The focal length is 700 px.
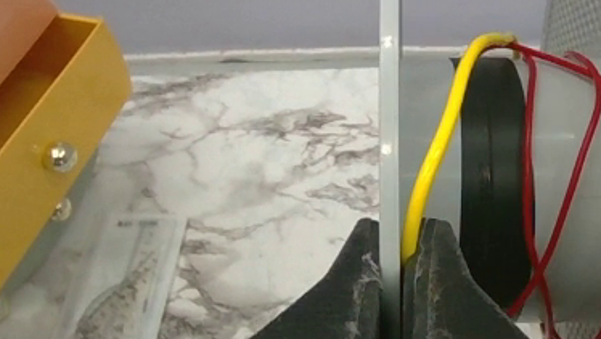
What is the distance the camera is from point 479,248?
0.547ft

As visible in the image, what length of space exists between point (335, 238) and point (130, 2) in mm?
331

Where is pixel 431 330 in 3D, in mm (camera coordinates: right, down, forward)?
(16, 20, 85)

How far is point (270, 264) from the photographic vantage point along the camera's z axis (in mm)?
633

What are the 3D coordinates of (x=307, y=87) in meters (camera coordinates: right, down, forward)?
(0.010, -0.088, 0.758)

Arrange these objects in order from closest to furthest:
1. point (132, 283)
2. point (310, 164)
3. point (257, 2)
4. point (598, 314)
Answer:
point (598, 314) → point (132, 283) → point (310, 164) → point (257, 2)

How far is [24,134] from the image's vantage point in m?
0.521

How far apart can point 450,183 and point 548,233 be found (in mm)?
27

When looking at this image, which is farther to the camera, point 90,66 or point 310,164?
point 310,164

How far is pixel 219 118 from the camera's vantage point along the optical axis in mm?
743

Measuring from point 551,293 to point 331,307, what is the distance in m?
0.092

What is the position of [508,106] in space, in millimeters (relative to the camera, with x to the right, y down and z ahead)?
(53, -16, 170)

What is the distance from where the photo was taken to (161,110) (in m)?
0.756

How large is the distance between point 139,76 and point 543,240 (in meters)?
0.678

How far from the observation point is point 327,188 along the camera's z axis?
674mm

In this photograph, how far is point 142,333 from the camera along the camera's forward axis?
1.984 feet

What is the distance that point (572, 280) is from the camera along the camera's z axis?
0.162 m

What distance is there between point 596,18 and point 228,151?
0.557m

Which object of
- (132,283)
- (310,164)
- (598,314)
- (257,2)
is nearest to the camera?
(598,314)

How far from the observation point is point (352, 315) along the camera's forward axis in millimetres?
92

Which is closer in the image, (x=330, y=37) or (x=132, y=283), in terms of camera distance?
(x=132, y=283)

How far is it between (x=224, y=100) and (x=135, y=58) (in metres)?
0.121

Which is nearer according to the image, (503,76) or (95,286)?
(503,76)
